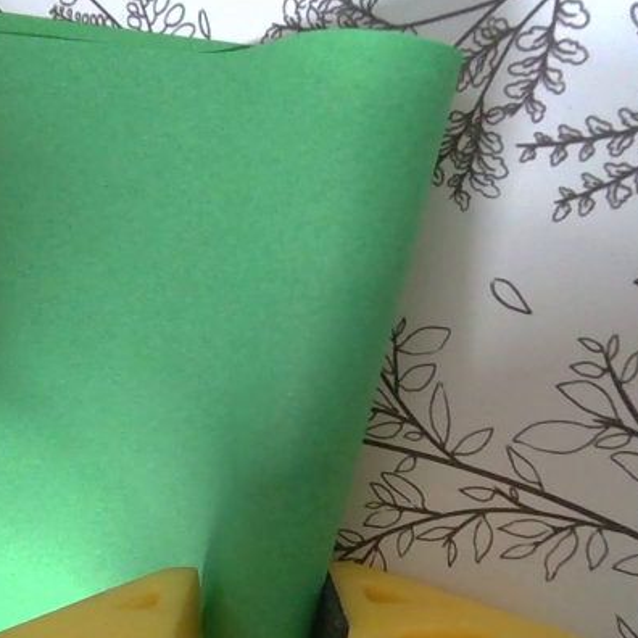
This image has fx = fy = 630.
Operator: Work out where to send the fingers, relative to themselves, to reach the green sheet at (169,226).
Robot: 1 centimeter left, 5 centimeters up and 2 centimeters forward
